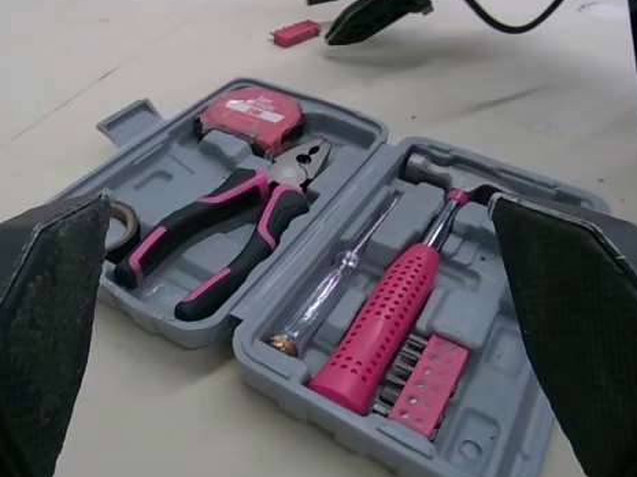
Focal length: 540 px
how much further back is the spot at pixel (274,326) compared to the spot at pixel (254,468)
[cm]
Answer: approximately 3.6cm
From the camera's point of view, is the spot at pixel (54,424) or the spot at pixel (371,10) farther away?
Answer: the spot at pixel (371,10)
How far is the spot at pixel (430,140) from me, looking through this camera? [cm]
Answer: approximately 33.9cm
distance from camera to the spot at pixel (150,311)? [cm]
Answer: approximately 21.7cm
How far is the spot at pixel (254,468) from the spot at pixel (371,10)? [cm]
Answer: approximately 36.1cm
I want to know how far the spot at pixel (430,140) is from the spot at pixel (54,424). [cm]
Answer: approximately 30.2cm
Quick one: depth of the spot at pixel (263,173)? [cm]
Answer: approximately 29.2cm
